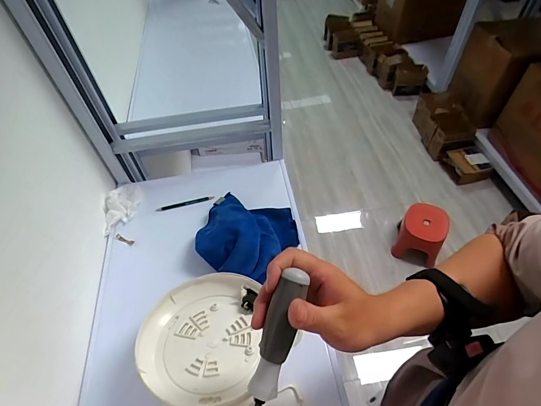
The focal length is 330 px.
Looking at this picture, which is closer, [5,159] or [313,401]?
[313,401]

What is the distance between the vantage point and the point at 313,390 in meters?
0.492

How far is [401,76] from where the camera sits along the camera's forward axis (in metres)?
2.575

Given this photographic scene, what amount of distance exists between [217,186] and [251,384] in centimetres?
65.5

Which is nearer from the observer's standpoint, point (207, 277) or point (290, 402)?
point (290, 402)

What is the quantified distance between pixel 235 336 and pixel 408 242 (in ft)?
4.472

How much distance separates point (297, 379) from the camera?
49.8 centimetres

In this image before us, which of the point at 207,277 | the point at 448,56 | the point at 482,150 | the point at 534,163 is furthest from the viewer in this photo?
the point at 448,56

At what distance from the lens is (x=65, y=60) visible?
59.5cm

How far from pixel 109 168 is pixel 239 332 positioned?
0.509m

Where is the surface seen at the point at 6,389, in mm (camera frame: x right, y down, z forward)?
(-441, 312, 549)

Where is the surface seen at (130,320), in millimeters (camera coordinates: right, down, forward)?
(-248, 209, 584)

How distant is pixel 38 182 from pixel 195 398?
1.618ft

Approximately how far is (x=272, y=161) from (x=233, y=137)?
0.375 ft

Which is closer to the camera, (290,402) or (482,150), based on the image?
(290,402)

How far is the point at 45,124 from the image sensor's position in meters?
0.599

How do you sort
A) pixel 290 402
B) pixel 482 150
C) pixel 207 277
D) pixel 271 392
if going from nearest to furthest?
1. pixel 271 392
2. pixel 290 402
3. pixel 207 277
4. pixel 482 150

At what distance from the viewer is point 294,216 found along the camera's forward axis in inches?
27.38

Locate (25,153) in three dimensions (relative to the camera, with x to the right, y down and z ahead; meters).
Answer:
(-0.445, -0.091, 0.597)

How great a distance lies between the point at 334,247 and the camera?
1.976 meters

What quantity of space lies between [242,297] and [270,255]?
10.5 cm

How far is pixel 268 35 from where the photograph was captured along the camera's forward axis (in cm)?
59.5

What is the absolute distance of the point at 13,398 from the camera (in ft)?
1.802
